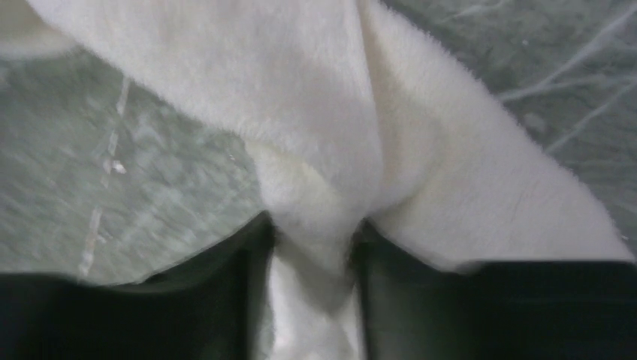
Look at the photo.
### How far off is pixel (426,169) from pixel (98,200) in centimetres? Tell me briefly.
About 22.0 cm apart.

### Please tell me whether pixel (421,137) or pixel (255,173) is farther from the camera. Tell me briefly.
It would be pixel (255,173).

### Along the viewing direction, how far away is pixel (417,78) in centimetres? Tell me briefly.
Close to 12.5 cm.

